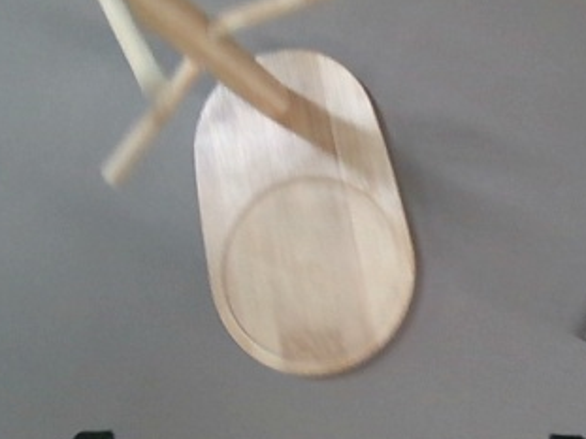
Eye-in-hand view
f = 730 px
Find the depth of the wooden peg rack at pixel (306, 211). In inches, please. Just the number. 19.0
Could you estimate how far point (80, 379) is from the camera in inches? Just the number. 20.9
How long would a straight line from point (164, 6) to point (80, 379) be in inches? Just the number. 11.8
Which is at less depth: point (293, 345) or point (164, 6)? point (164, 6)
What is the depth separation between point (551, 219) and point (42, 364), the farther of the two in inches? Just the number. 4.0
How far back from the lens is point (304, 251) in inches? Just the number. 18.9
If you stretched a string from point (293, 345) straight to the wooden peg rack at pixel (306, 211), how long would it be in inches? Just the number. 3.4
